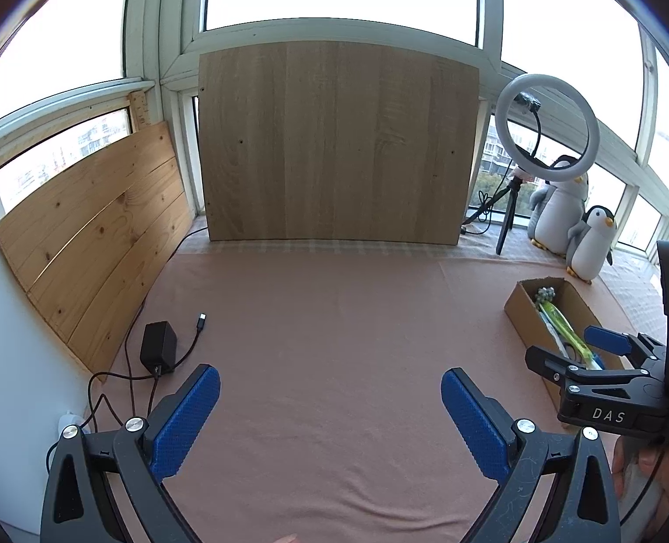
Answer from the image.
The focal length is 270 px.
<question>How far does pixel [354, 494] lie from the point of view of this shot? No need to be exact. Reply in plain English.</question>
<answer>The camera is separated from pixel [354, 494] by 0.20 meters.</answer>
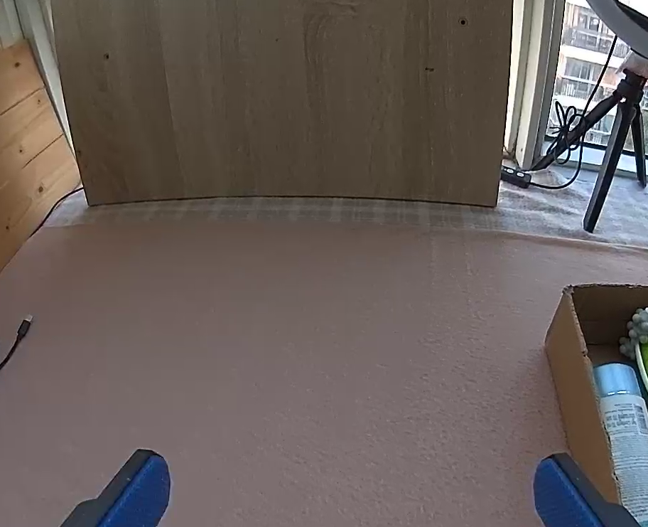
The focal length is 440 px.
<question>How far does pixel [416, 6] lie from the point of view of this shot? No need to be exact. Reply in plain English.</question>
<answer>The camera is separated from pixel [416, 6] by 0.38 meters.</answer>
